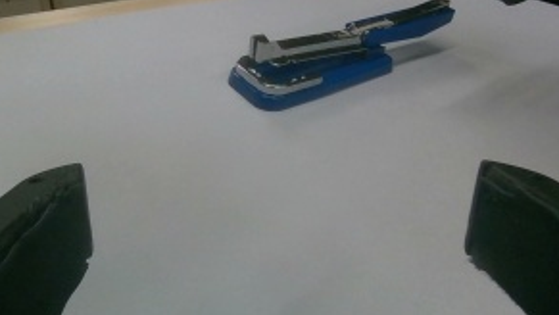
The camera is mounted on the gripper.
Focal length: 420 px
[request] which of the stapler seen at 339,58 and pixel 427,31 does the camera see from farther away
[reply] Pixel 427,31 is more distant.
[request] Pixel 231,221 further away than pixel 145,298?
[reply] Yes
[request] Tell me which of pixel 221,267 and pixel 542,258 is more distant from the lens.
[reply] Probably pixel 221,267.
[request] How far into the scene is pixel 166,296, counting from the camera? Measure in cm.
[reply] About 16.8 cm from the camera.
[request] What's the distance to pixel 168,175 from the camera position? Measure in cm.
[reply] Roughly 22.4 cm from the viewpoint.
